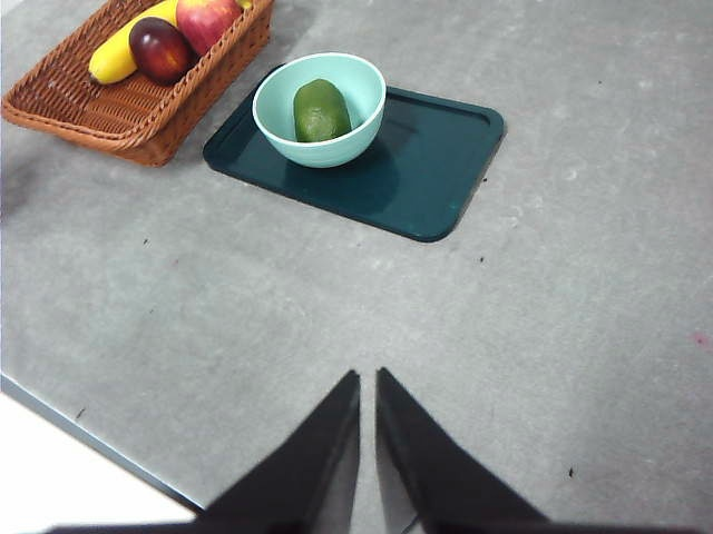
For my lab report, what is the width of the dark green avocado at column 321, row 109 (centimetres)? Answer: 4.8 cm
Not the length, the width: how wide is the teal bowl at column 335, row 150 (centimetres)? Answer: 11.4 cm
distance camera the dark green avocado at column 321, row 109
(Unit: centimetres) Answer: 44.0 cm
